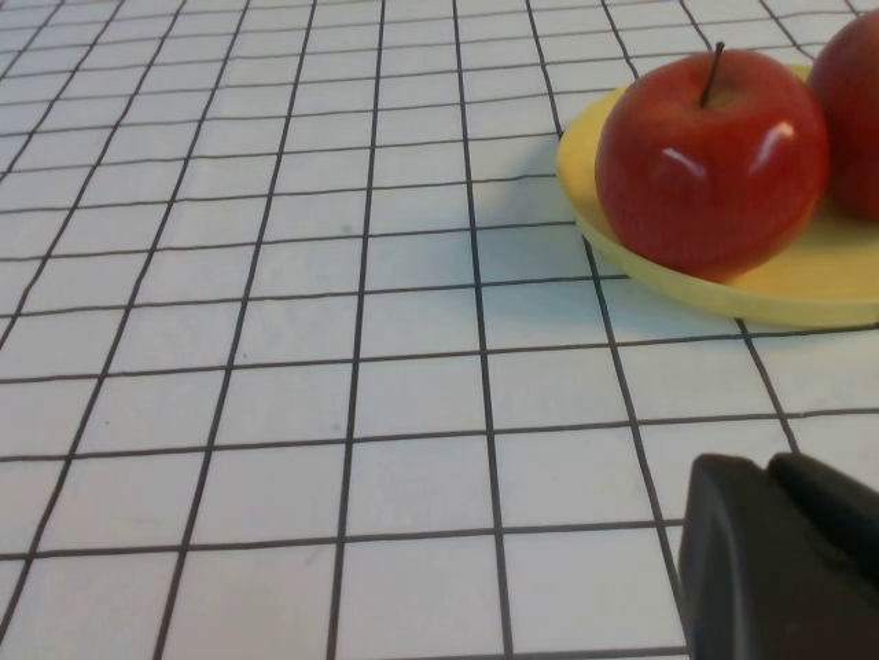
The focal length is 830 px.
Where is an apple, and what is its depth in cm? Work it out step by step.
Location: (712, 158)
Edge pixels: (669, 63), (758, 264)
Span in pixels = √((758 − 669)² + (264 − 63)²) = 220 px
Actual span ≈ 8.1 cm
Depth = focal length × actual span / span in pixels = 830 × 8.1 / 220 = 30.6 cm
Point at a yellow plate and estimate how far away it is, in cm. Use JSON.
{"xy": [822, 282], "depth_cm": 32.2}
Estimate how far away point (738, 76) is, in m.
0.292
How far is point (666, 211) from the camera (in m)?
0.294
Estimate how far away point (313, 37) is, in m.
0.543
